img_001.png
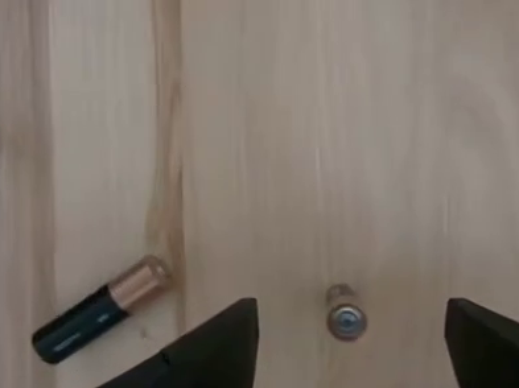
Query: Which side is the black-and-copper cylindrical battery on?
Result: left
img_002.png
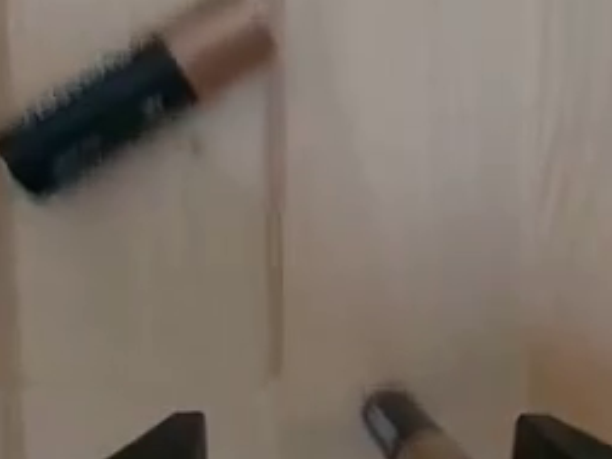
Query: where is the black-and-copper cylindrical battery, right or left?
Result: left
